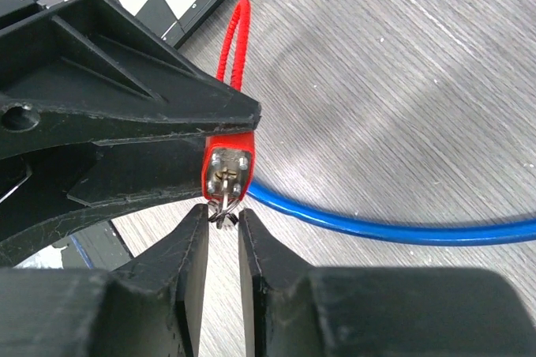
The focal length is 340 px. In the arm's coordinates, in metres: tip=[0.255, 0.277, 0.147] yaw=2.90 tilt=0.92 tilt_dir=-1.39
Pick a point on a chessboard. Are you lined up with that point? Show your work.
Chessboard: pixel (172, 7)
Going straight down, the gripper lands at: (305, 185)
Offset right in the image ≈ -0.107 m
Offset up in the image ≈ 0.145 m
Image right, in the arm's axes = (cos(yaw), sin(yaw)) = (cos(2.90), sin(2.90)) = (-0.971, 0.239)
Image up, in the arm's axes = (-sin(yaw), cos(yaw)) = (-0.239, -0.971)
Move = offset right · image right + offset up · image up = -0.107 · (-0.971, 0.239) + 0.145 · (-0.239, -0.971) = (0.069, -0.166) m
Goal = tip + move = (0.255, 0.277) + (0.069, -0.166) = (0.324, 0.111) m
Distance to move = √(0.069² + (-0.166)²) = 0.180 m
Lined up (within 0.02 m)? 0.180 ≥ 0.02, so no
